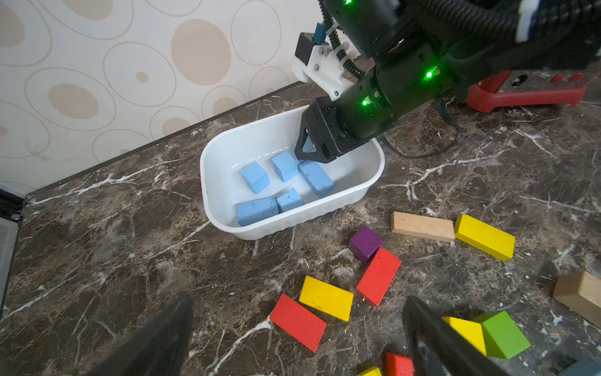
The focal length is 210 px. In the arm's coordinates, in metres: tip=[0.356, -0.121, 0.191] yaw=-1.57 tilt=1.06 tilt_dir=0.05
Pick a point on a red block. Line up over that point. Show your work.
Red block: at (291, 316)
Where the gripper would land: (312, 323)
Gap right in the image ≈ -0.024 m
Gap up in the image ≈ 0.007 m
Image right, in the arm's axes = (cos(yaw), sin(yaw)) = (cos(-1.57), sin(-1.57)) = (0.001, -1.000)
Image up, in the arm's axes = (-sin(yaw), cos(yaw)) = (1.000, 0.001)
Move = gap right * image right + gap up * image up = -0.024 * (0.001, -1.000) + 0.007 * (1.000, 0.001) = (0.007, 0.024) m
Goal = tip + move = (0.356, -0.121) + (0.007, 0.024) = (0.363, -0.097) m
Distance to move = sqrt(0.007^2 + 0.024^2) = 0.025 m
Lined up already (within 0.02 m)? 0.025 >= 0.02, so no
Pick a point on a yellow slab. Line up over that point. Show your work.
Yellow slab: at (479, 234)
Where the gripper would land: (312, 323)
Gap right in the image ≈ 0.217 m
Gap up in the image ≈ 0.090 m
Image right, in the arm's axes = (cos(yaw), sin(yaw)) = (cos(-1.57), sin(-1.57)) = (0.001, -1.000)
Image up, in the arm's axes = (-sin(yaw), cos(yaw)) = (1.000, 0.001)
Move = gap right * image right + gap up * image up = 0.217 * (0.001, -1.000) + 0.090 * (1.000, 0.001) = (0.090, -0.217) m
Goal = tip + move = (0.356, -0.121) + (0.090, -0.217) = (0.446, -0.338) m
Distance to move = sqrt(0.090^2 + (-0.217)^2) = 0.235 m
Lined up already (within 0.02 m)? 0.235 >= 0.02, so no
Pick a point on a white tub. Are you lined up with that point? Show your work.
White tub: at (255, 141)
Where the gripper would land: (312, 323)
Gap right in the image ≈ -0.083 m
Gap up in the image ≈ 0.240 m
Image right, in the arm's axes = (cos(yaw), sin(yaw)) = (cos(-1.57), sin(-1.57)) = (0.001, -1.000)
Image up, in the arm's axes = (-sin(yaw), cos(yaw)) = (1.000, 0.001)
Move = gap right * image right + gap up * image up = -0.083 * (0.001, -1.000) + 0.240 * (1.000, 0.001) = (0.240, 0.083) m
Goal = tip + move = (0.356, -0.121) + (0.240, 0.083) = (0.596, -0.038) m
Distance to move = sqrt(0.240^2 + 0.083^2) = 0.254 m
Lined up (within 0.02 m)? 0.254 >= 0.02, so no
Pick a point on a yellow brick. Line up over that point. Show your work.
Yellow brick: at (470, 329)
Where the gripper would land: (312, 323)
Gap right in the image ≈ 0.158 m
Gap up in the image ≈ -0.007 m
Image right, in the arm's axes = (cos(yaw), sin(yaw)) = (cos(-1.57), sin(-1.57)) = (0.001, -1.000)
Image up, in the arm's axes = (-sin(yaw), cos(yaw)) = (1.000, 0.001)
Move = gap right * image right + gap up * image up = 0.158 * (0.001, -1.000) + (-0.007) * (1.000, 0.001) = (-0.007, -0.158) m
Goal = tip + move = (0.356, -0.121) + (-0.007, -0.158) = (0.349, -0.279) m
Distance to move = sqrt((-0.007)^2 + (-0.158)^2) = 0.158 m
Lined up already (within 0.02 m)? 0.158 >= 0.02, so no
